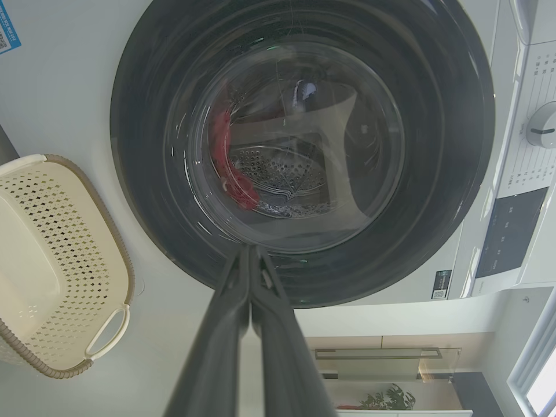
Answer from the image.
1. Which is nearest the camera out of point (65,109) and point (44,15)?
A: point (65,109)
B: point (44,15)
B
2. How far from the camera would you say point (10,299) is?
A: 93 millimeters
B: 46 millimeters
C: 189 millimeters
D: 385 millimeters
D
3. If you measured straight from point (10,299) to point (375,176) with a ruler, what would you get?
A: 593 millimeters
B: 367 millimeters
A
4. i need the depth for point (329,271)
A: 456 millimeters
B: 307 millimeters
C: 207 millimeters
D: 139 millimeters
A
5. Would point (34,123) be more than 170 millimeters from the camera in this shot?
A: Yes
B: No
A
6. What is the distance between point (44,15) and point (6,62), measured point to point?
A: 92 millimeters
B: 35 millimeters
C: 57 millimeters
A
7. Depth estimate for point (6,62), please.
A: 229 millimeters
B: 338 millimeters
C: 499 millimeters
B
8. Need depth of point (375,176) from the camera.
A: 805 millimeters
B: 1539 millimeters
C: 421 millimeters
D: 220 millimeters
C
